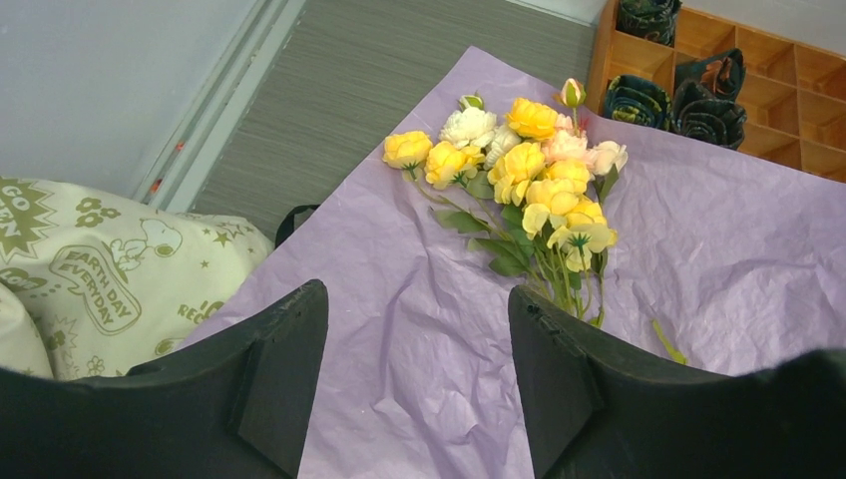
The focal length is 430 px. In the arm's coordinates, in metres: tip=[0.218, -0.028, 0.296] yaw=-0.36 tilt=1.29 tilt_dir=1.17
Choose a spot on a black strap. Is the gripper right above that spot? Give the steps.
Black strap: at (286, 229)
Where the gripper would land: (383, 371)
Offset right in the picture ≈ -0.097 m
Offset up in the picture ≈ 0.136 m
Picture right, in the arm's axes = (cos(yaw), sin(yaw)) = (cos(-0.36), sin(-0.36)) = (0.936, -0.352)
Picture up, in the arm's axes = (-sin(yaw), cos(yaw)) = (0.352, 0.936)
Move = offset right × picture right + offset up × picture up = -0.097 × (0.936, -0.352) + 0.136 × (0.352, 0.936) = (-0.043, 0.161) m
New position = tip + move = (0.218, -0.028) + (-0.043, 0.161) = (0.175, 0.133) m
Length of the move = √((-0.043)² + 0.161²) = 0.167 m
Lined up (within 0.02 m)? 0.167 ≥ 0.02, so no
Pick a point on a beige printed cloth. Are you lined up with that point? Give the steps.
Beige printed cloth: at (122, 269)
Where the gripper would land: (383, 371)
Offset right in the picture ≈ -0.190 m
Offset up in the picture ≈ 0.060 m
Picture right, in the arm's axes = (cos(yaw), sin(yaw)) = (cos(-0.36), sin(-0.36)) = (0.936, -0.352)
Picture up, in the arm's axes = (-sin(yaw), cos(yaw)) = (0.352, 0.936)
Move = offset right × picture right + offset up × picture up = -0.190 × (0.936, -0.352) + 0.060 × (0.352, 0.936) = (-0.157, 0.123) m
New position = tip + move = (0.218, -0.028) + (-0.157, 0.123) = (0.061, 0.095) m
Length of the move = √((-0.157)² + 0.123²) = 0.199 m
Lined up (within 0.02 m)? 0.199 ≥ 0.02, so no
